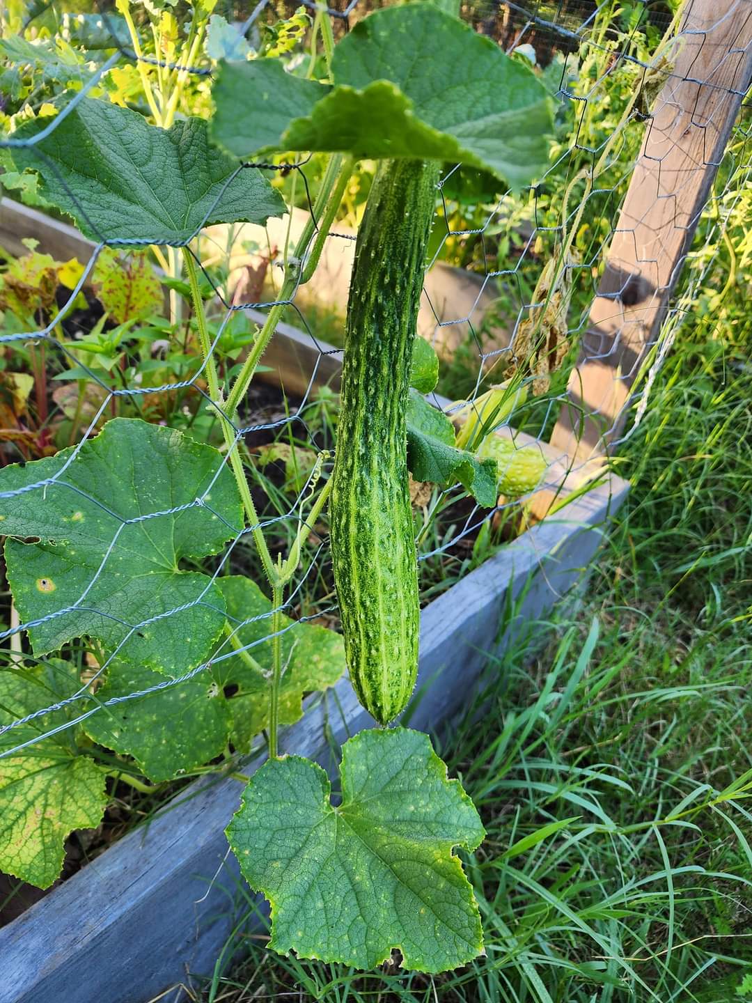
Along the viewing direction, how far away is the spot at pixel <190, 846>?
61.4 cm.
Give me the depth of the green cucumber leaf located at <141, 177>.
51.4 cm.
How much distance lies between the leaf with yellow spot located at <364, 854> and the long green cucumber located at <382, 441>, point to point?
23.0 cm.
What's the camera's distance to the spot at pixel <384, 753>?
60.7 cm.
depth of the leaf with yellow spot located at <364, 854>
56.9 cm.
